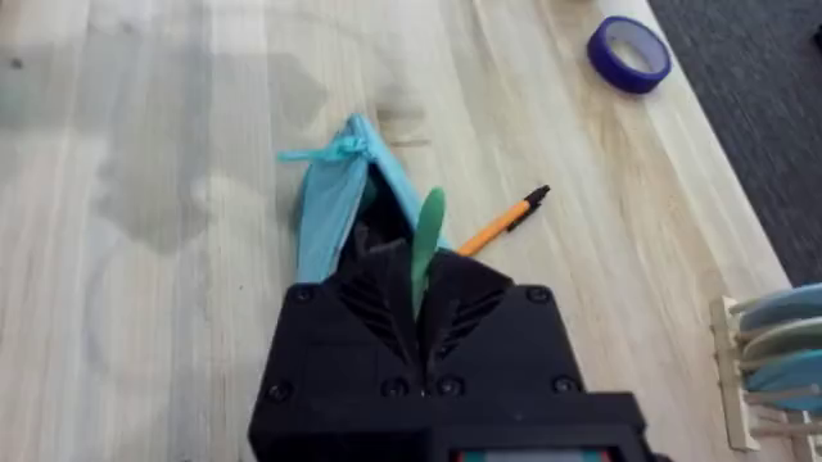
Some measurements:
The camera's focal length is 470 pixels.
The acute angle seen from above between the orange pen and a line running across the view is 41°.
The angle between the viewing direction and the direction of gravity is 30°.
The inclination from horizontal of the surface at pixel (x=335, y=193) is 66°.
